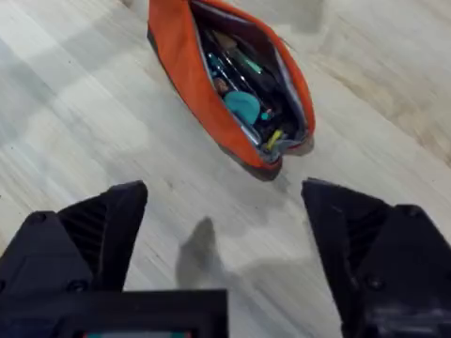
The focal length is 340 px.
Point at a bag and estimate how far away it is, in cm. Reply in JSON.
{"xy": [232, 80], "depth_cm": 35.8}
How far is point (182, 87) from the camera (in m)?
0.34
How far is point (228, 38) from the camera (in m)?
0.36
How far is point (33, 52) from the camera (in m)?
0.43
